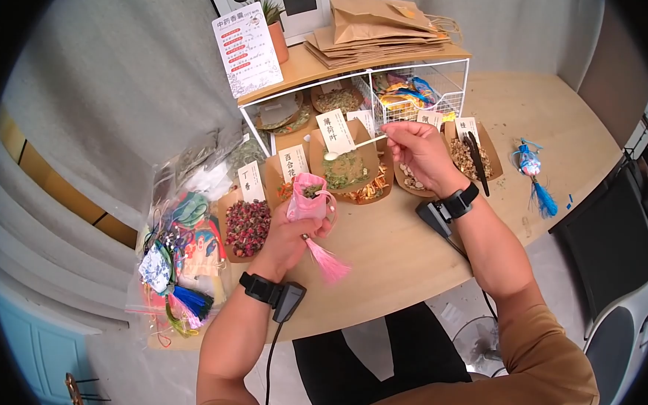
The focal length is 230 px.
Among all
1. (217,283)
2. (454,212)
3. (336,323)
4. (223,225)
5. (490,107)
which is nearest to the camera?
(454,212)

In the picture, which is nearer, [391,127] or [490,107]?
[391,127]

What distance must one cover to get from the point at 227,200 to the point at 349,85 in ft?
1.441

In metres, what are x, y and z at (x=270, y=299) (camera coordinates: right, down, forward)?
(-0.085, 0.151, 0.326)

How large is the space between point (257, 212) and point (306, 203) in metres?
0.164

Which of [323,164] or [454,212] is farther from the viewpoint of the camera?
[323,164]

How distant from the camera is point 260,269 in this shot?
0.326m

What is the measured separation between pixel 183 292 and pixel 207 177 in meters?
0.296

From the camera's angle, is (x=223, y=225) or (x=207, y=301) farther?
(x=223, y=225)

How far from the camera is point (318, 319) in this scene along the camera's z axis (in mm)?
347

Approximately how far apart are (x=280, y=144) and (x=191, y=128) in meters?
0.315

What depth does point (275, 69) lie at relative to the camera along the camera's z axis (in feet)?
1.165

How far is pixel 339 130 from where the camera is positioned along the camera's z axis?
45.8 centimetres

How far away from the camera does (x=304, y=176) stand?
0.350 meters

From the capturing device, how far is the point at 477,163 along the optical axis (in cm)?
38.2

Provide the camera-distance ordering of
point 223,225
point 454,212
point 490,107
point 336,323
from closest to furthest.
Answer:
point 454,212 < point 336,323 < point 223,225 < point 490,107

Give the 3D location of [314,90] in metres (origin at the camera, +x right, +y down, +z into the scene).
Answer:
(-0.029, -0.317, 0.586)

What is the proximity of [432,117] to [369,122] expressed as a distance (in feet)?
0.460

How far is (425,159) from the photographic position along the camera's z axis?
0.970 feet

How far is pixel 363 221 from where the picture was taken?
40.6 cm

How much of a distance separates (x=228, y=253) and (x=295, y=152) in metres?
0.251

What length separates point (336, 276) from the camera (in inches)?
14.42

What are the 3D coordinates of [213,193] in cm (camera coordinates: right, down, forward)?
(-26.3, -2.2, 49.9)
